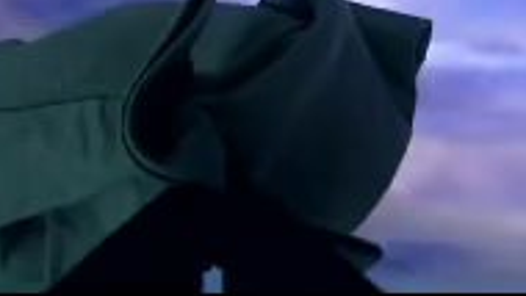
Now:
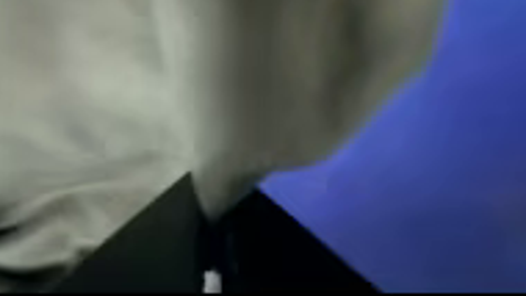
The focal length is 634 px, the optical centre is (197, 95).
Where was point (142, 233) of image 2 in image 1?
on the gripper
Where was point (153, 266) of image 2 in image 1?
on the gripper
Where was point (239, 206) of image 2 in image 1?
on the gripper
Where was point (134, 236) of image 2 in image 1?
on the gripper
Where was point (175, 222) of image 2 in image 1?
on the gripper
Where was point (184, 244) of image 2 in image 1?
on the gripper
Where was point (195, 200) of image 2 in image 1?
on the gripper
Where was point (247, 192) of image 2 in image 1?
on the gripper
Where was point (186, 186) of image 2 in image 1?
on the gripper
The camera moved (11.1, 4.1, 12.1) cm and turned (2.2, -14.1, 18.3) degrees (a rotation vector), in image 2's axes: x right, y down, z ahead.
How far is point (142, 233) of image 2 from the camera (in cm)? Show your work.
In image 1: it moves with the camera, so can't triangulate
Depth by eye ≈ 12.1 cm
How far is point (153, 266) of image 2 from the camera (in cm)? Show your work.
In image 1: it moves with the camera, so can't triangulate
Depth by eye ≈ 10.7 cm
